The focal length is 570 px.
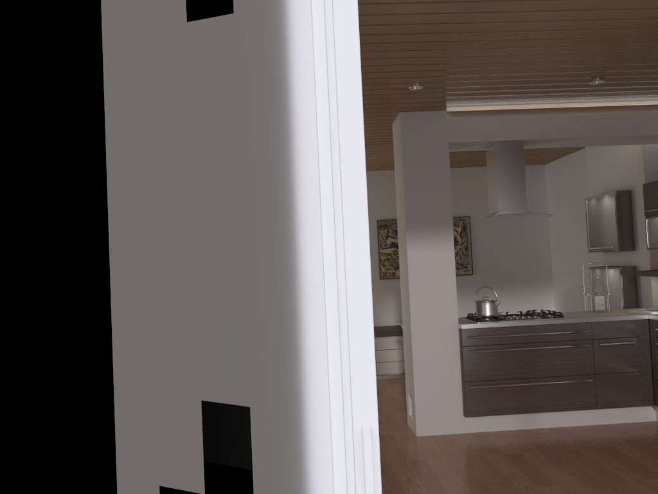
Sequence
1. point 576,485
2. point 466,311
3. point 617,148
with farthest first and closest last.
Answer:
1. point 466,311
2. point 617,148
3. point 576,485

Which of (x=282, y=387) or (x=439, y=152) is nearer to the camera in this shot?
(x=282, y=387)

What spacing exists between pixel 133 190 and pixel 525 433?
4.27m

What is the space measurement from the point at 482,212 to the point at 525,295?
50.0 inches

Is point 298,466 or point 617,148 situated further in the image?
point 617,148

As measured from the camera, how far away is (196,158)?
126 centimetres

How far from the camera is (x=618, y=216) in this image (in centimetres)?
561

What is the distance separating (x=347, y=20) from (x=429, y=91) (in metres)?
3.09

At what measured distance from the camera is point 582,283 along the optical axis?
699 centimetres

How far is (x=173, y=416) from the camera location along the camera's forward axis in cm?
123

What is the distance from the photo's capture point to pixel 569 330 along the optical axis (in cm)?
472

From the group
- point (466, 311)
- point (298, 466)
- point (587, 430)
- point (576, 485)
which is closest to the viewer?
point (298, 466)

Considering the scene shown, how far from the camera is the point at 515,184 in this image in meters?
4.90

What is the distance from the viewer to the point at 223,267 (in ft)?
4.11

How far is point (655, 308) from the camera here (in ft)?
17.3

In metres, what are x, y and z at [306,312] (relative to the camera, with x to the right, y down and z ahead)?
(-0.05, 0.15, 1.26)

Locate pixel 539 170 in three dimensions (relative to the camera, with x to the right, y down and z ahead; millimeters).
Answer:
(2903, -1059, 7859)

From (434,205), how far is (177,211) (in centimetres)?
374

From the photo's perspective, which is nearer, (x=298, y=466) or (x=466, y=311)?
(x=298, y=466)

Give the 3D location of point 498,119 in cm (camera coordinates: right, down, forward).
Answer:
(144, -108, 484)

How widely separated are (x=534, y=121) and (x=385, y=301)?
3.49 m

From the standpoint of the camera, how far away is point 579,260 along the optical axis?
7023 mm

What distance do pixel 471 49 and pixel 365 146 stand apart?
2.70 m
